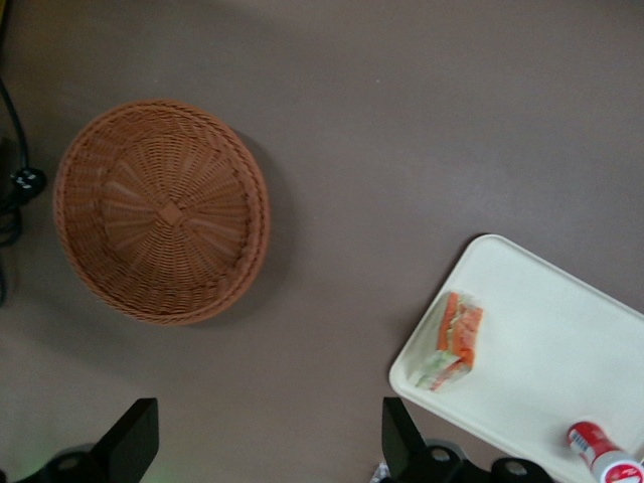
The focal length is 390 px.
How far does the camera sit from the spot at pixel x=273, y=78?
20.1 inches.
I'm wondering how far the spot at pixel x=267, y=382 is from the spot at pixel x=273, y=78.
16.9 inches.
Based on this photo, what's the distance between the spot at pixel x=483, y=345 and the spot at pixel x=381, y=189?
10.2 inches.
